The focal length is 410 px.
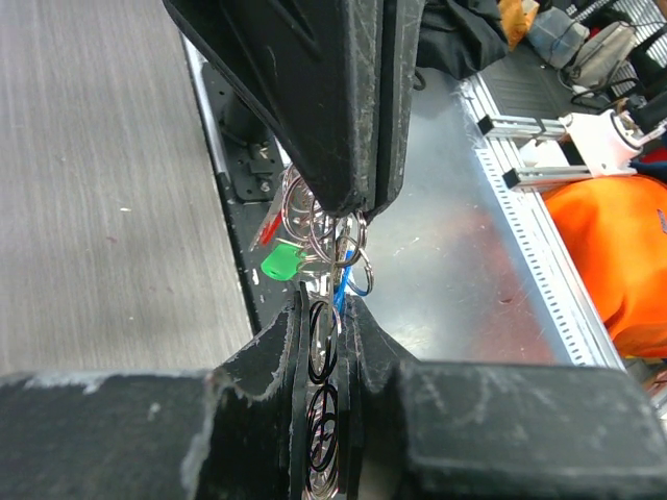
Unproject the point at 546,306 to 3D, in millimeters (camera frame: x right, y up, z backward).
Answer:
(336, -86, -644)

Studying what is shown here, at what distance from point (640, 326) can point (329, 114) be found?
899mm

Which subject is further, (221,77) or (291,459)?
(221,77)

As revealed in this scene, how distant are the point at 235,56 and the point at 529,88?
3.314m

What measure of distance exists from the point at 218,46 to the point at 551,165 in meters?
0.869

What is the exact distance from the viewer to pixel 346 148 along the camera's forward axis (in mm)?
90

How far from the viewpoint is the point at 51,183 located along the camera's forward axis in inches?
15.11

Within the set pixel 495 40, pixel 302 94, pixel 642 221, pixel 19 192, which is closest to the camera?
pixel 302 94

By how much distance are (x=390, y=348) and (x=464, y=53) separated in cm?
72.8

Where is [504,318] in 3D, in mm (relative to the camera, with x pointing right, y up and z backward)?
(247, -96, -590)

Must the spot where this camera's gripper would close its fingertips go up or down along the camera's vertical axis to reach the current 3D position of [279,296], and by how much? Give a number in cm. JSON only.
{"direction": "down", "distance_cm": 3.0}

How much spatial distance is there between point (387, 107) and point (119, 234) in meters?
0.375

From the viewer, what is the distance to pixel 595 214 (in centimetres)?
76.1

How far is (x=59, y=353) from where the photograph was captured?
33.6cm

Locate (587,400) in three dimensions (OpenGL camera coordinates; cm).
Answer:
(2.0, -1.2, -3.3)

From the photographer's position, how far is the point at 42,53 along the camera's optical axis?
1.410 ft

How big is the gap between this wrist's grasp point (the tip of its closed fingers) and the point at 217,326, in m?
0.283

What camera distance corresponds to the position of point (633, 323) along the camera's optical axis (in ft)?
2.443

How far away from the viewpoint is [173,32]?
52.1 cm

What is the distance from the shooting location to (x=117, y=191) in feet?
1.342

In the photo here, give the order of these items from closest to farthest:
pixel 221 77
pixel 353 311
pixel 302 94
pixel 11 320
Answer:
pixel 302 94
pixel 353 311
pixel 11 320
pixel 221 77

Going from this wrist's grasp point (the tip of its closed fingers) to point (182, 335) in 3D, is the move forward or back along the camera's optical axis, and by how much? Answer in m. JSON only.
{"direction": "forward", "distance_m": 0.236}

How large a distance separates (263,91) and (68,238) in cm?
35.1

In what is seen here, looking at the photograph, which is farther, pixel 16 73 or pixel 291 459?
pixel 16 73

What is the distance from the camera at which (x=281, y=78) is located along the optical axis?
100 millimetres

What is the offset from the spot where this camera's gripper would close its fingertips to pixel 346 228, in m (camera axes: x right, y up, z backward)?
(0.007, 0.025, 0.038)

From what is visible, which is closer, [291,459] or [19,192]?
[291,459]
